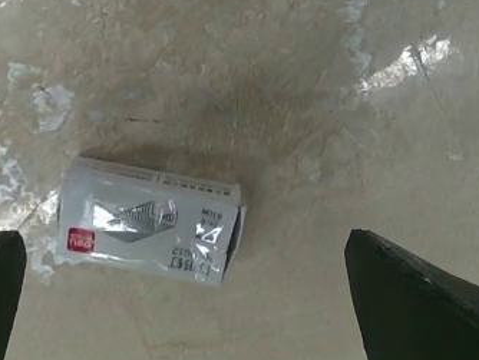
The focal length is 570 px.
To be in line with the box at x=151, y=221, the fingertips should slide 10mm to the left.
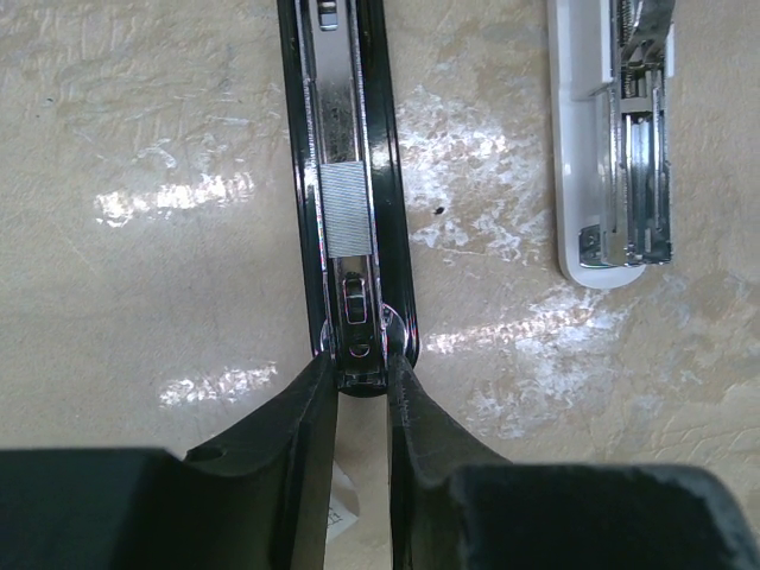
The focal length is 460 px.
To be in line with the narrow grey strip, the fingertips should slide 6mm to the left.
